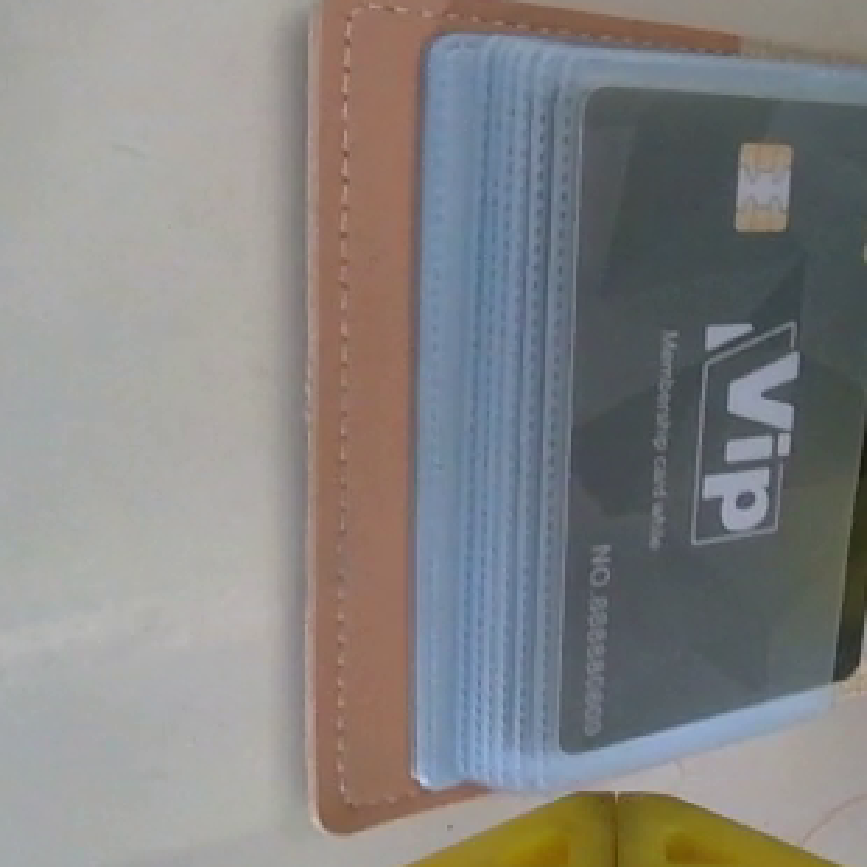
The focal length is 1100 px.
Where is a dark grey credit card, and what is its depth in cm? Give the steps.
Location: (745, 222)
Opposite edges: (729, 708), (750, 99)
Span in pixels = sqrt((750 - 729)^2 + (708 - 99)^2) = 609 px
True span: about 8.5 cm
Depth = focal length * true span / span in pixels = 1100 * 8.5 / 609 = 15.4 cm
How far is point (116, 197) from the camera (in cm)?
11.5
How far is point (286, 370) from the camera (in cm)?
12.9
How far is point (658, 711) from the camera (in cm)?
15.5
